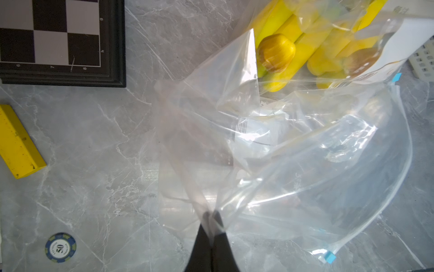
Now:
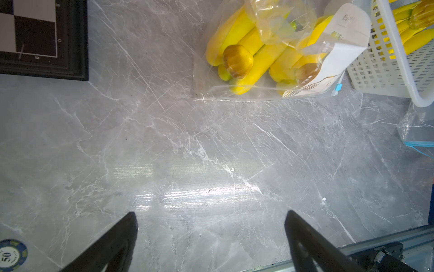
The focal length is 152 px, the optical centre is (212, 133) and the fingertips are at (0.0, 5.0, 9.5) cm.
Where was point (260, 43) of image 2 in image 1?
[299, 32]
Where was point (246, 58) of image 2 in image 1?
[287, 47]
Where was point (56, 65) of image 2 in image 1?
[99, 73]
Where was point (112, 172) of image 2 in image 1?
[146, 174]
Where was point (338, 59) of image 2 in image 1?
[406, 39]
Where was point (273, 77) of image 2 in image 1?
[312, 70]
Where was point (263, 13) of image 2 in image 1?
out of view
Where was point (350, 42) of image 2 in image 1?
[424, 16]
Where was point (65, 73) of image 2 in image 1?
[107, 80]
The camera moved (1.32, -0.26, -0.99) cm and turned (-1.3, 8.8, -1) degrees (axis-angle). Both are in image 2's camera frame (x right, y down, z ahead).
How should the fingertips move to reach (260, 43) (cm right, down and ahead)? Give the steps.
In image 1: (299, 32)
Lens distortion: small
With the camera's turn undone = (299, 32) rotated by (1.3, -8.8, 1) degrees = (273, 36)
Parallax in x = 273 - 260 = 13 px
Pixels from centre = 273 - 212 = 61 px
Depth = (focal length * move right - pixels from centre * move ahead) / parallax = (152 * 1.32 - 61 * (-0.99)) / 13 = (200.64 - (-60.39)) / 13 = 261.03 / 13 = 20.1 cm
Right of the camera: about 6.4 cm
Down from the camera: about -11.1 cm
From the fingertips = (right, down, depth) - fingertips = (6.4, -11.1, 20.1) - (0.0, 5.0, 9.5) = (6.4, -16.1, 10.6) cm
Would closing now pinch that exact spot? no
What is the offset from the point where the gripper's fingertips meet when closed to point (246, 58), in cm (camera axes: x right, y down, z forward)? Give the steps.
In image 1: (287, 47)
Lens distortion: small
With the camera's turn undone = (287, 47) rotated by (1.3, -8.8, 1) degrees = (262, 49)
Parallax in x = 262 - 246 = 16 px
Pixels from centre = 262 - 212 = 50 px
Depth = (focal length * move right - pixels from centre * move ahead) / parallax = (152 * 1.32 - 50 * (-0.99)) / 16 = (200.64 - (-49.5)) / 16 = 250.14 / 16 = 15.6 cm
Right of the camera: about 3.5 cm
Down from the camera: about -7.2 cm
From the fingertips = (right, down, depth) - fingertips = (3.5, -7.2, 15.6) - (0.0, 5.0, 9.5) = (3.5, -12.2, 6.1) cm
Would closing now pinch that exact spot? no
